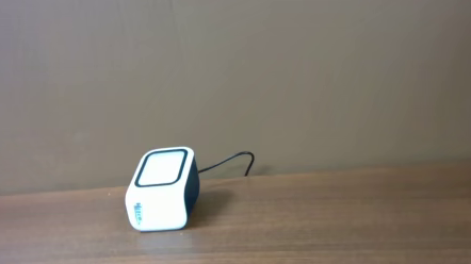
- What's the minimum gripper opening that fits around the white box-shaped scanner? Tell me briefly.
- The span of the white box-shaped scanner from edge to edge is 4.0 inches.
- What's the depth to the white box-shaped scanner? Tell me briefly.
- From the lens, the white box-shaped scanner is about 19.2 inches away.
